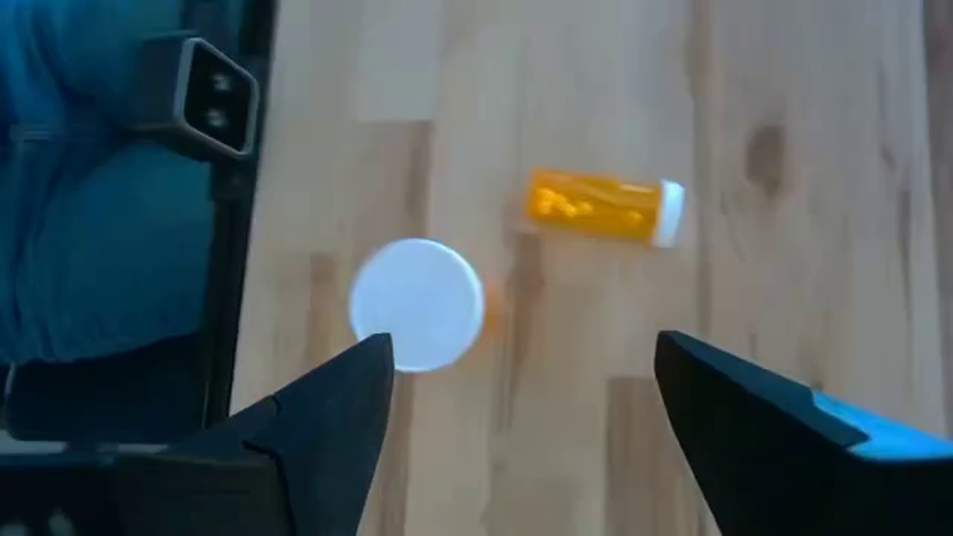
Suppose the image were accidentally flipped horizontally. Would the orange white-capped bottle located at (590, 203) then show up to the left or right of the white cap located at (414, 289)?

Left

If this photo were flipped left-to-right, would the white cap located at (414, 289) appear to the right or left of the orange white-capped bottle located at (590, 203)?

Right

